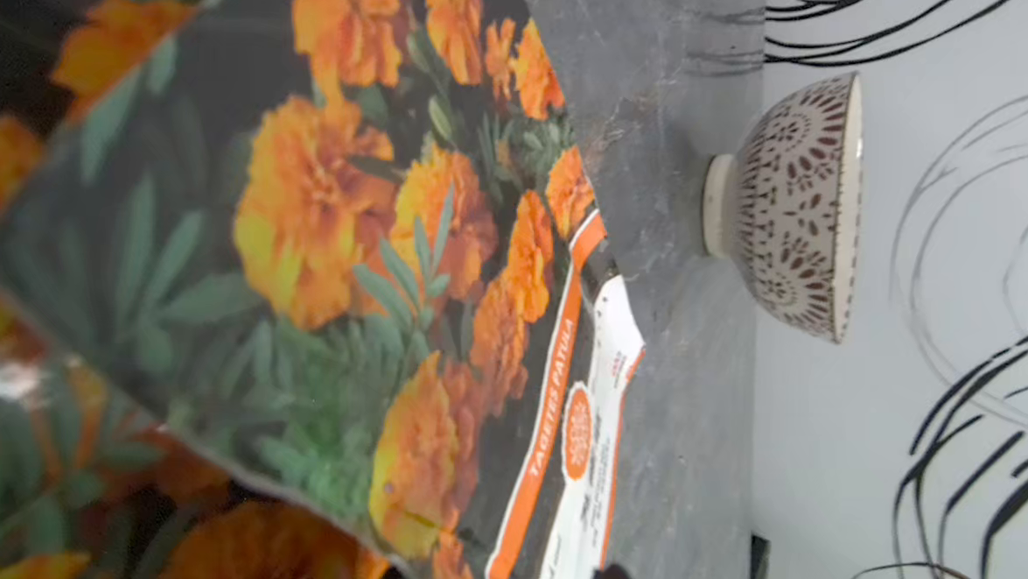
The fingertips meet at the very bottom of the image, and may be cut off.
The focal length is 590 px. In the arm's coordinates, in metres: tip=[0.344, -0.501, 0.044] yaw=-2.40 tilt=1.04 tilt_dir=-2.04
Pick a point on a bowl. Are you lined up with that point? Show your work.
Bowl: at (798, 207)
Where the gripper would land if it went straight down: (398, 529)
Error right in the image ≈ 0.184 m
Error up in the image ≈ 0.041 m
Image right, in the arm's axes = (cos(yaw), sin(yaw)) = (cos(-2.40), sin(-2.40)) = (-0.737, -0.675)
Image up, in the arm's axes = (-sin(yaw), cos(yaw)) = (0.675, -0.737)
Move = error right × image right + error up × image up = 0.184 × (-0.737, -0.675) + 0.041 × (0.675, -0.737) = (-0.108, -0.154) m
New position = tip + move = (0.344, -0.501) + (-0.108, -0.154) = (0.236, -0.655) m
Length of the move = √((-0.108)² + (-0.154)²) = 0.188 m
Lined up (within 0.02 m)? 0.188 ≥ 0.02, so no
